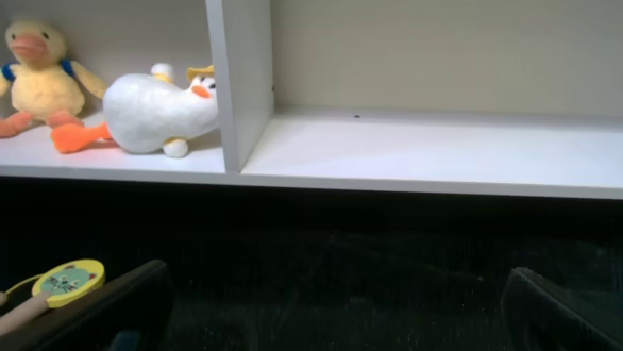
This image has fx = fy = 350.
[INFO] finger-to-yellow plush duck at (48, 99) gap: 0.436 m.
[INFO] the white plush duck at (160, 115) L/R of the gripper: Left.
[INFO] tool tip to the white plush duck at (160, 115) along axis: 0.228 m.
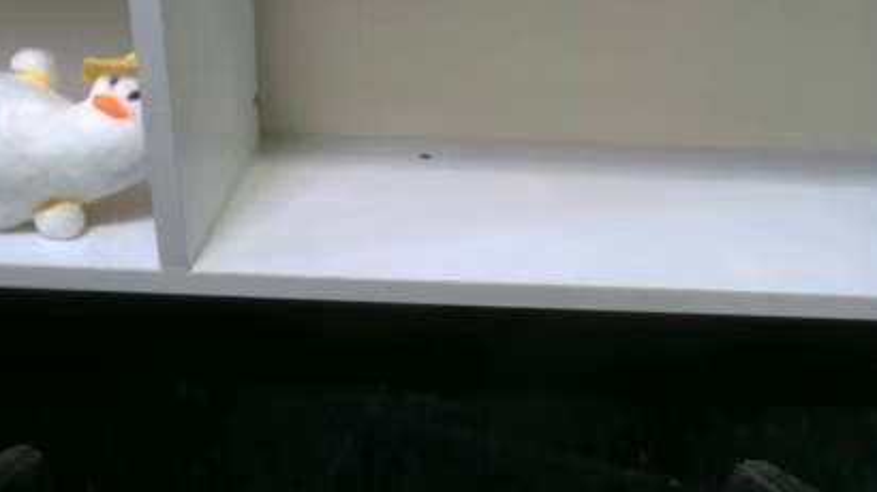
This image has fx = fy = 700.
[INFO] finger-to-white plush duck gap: 0.287 m.
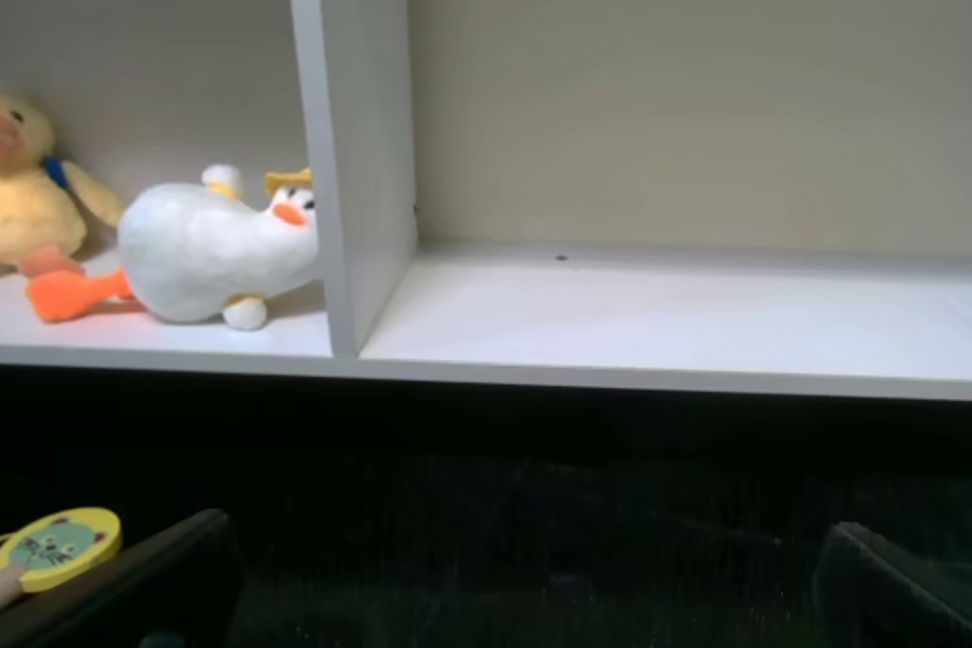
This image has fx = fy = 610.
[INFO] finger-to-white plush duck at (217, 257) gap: 0.287 m.
